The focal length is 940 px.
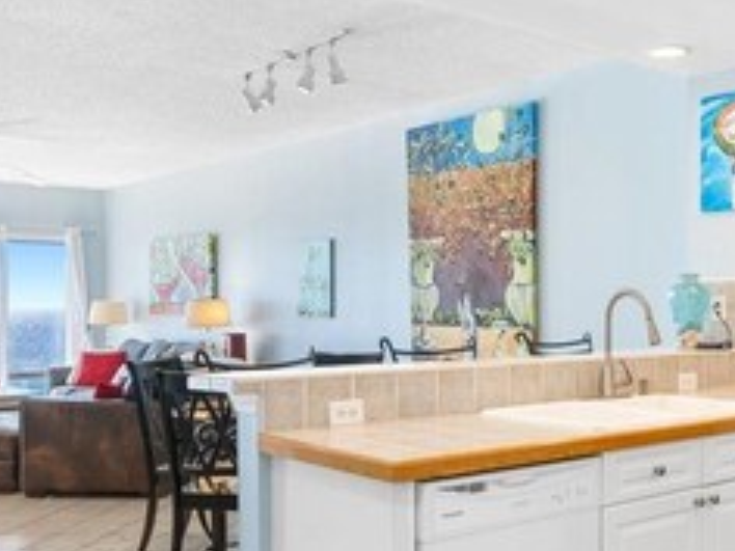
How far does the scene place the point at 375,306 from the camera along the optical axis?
24.0ft

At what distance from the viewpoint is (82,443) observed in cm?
647

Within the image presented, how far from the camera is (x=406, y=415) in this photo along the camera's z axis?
2.79 meters

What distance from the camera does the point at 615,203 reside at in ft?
17.2

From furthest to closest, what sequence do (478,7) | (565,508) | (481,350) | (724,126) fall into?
(481,350)
(724,126)
(478,7)
(565,508)

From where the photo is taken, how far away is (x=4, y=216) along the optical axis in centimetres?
1111

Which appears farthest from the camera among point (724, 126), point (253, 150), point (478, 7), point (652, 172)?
point (253, 150)

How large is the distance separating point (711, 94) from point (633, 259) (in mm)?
1409

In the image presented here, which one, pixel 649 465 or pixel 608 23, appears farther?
pixel 608 23

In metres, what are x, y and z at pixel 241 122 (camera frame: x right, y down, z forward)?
(-0.88, -1.12, 7.42)

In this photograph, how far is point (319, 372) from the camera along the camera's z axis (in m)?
2.63

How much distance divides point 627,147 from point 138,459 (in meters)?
3.66

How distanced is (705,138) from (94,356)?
666 cm

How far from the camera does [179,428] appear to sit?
442 centimetres

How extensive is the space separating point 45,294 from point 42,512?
553 centimetres

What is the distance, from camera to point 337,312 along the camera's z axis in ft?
25.3

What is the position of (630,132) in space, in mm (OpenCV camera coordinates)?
(1493, -808, 5183)

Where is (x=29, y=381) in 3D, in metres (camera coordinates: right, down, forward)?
(-3.55, 1.19, 11.07)

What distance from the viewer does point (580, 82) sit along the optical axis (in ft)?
18.2

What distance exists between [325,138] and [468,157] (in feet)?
6.33

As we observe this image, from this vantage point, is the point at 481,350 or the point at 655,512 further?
the point at 481,350

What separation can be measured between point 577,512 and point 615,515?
14 cm

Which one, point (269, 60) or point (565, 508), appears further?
point (269, 60)
